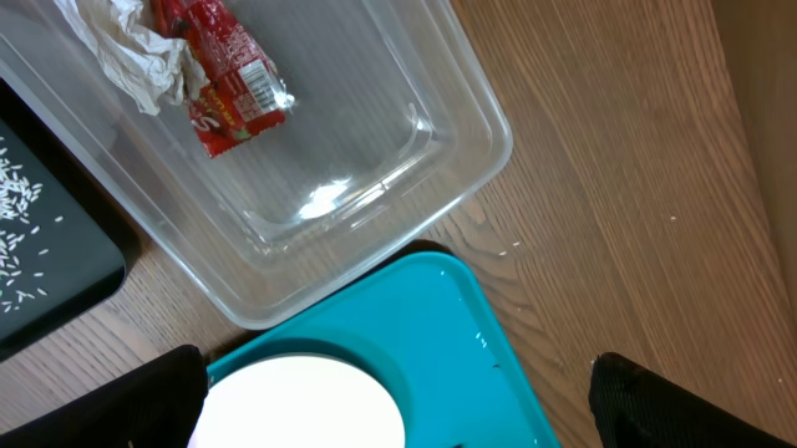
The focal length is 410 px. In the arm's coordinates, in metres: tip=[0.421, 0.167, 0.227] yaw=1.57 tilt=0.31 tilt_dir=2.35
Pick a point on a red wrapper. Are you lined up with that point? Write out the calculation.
Red wrapper: pixel (244, 100)
Going straight down, the gripper lands at: (334, 198)
Error right in the picture: about -0.058 m
Error up in the picture: about 0.071 m
Picture right, in the arm's axes = (cos(yaw), sin(yaw)) = (cos(1.57), sin(1.57)) = (0.001, 1.000)
Picture up, in the arm's axes = (-sin(yaw), cos(yaw)) = (-1.000, 0.001)
Move = error right * picture right + error up * picture up = -0.058 * (0.001, 1.000) + 0.071 * (-1.000, 0.001) = (-0.071, -0.058) m
Goal = tip + move = (0.421, 0.167) + (-0.071, -0.058) = (0.350, 0.109) m
Distance to move = sqrt((-0.071)^2 + (-0.058)^2) = 0.092 m
Lined up (within 0.02 m)? 0.092 >= 0.02, so no
